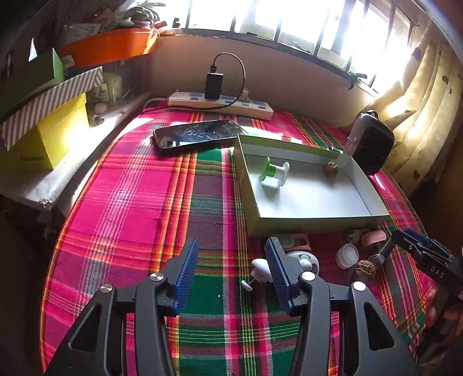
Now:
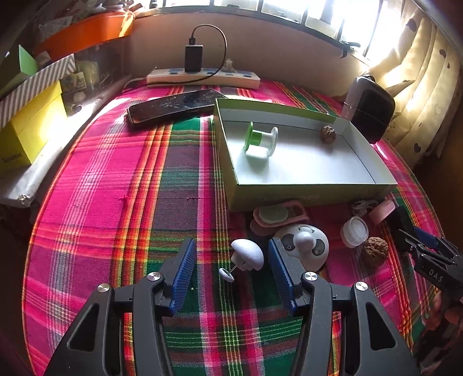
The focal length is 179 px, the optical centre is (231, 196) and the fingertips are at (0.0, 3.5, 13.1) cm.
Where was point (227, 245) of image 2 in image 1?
[247, 262]
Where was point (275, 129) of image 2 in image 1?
[286, 164]
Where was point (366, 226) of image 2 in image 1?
[357, 251]
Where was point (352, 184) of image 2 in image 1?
[349, 217]
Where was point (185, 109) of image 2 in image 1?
[209, 140]
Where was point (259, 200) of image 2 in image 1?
[273, 230]
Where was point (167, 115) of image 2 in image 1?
[192, 144]
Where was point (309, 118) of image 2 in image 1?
[316, 155]
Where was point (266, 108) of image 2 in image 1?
[280, 145]
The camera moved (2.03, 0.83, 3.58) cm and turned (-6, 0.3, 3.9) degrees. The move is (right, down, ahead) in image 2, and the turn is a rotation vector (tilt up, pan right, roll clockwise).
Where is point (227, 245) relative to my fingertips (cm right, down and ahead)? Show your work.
In image 1: (247, 262)
Lens distortion: small
Without the rotation = (247, 262) rotated by (6, -0.3, -3.9) degrees = (249, 240)
Shift in x = 249 − 227 = 22 px
Pixels from centre = 249 − 231 = 18 px
Depth = (focal length × move right − pixels from centre × move ahead) / shift = (179 × 2.03 − 18 × 3.58) / 22 = (363.37 − 64.44) / 22 = 298.93 / 22 = 13.6 cm
Right of the camera = (x − centre x) × depth / focal length = (227 − 231) × 13.6 / 179 = -0.3 cm
Down from the camera = (y − centre y) × depth / focal length = (245 − 196) × 13.6 / 179 = 3.7 cm
Offset = (right, down, depth) − fingertips = (-0.3, 3.7, 13.6) − (0.0, 3.5, 13.1) = (-0.3, 0.2, 0.5) cm
Is that point where the fingertips would close? yes
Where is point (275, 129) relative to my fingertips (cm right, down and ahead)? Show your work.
In image 1: (286, 164)
Lens distortion: too large to triangulate
Depth by eye ≈ 17.5 cm
Right of the camera ≈ 4.6 cm
Down from the camera ≈ -7.1 cm
Offset = (right, down, depth) − fingertips = (4.6, -7.1, 17.5) − (0.0, 3.5, 13.1) = (4.6, -10.6, 4.4) cm
Is that point where the fingertips would close? no
